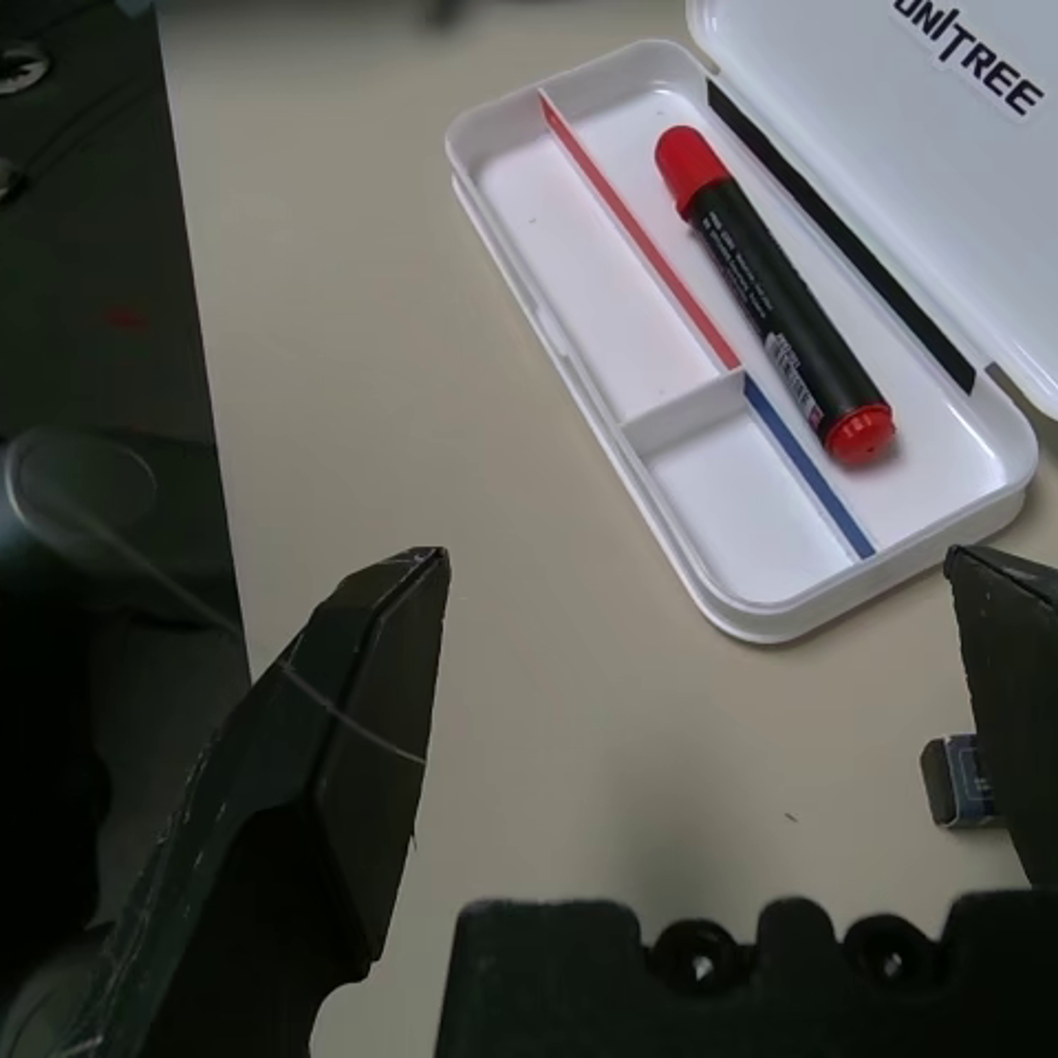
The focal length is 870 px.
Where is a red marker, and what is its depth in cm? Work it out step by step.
Location: (836, 395)
Opposite edges: (745, 312), (798, 276)
Size in pixels = √((798 − 745)² + (312 − 276)²) = 64 px
True size ≈ 1.6 cm
Distance = focal length × true size / size in pixels = 870 × 1.6 / 64 = 21.8 cm
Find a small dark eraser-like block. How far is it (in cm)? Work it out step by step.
Location: (959, 792)
Opposite edges: (946, 736), (968, 826)
Size in pixels = √((968 − 946)² + (826 − 736)²) = 93 px
True size ≈ 1.7 cm
Distance = focal length × true size / size in pixels = 870 × 1.7 / 93 = 15.9 cm
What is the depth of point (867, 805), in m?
0.178
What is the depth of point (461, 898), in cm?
17.9
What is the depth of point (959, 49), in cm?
21.1
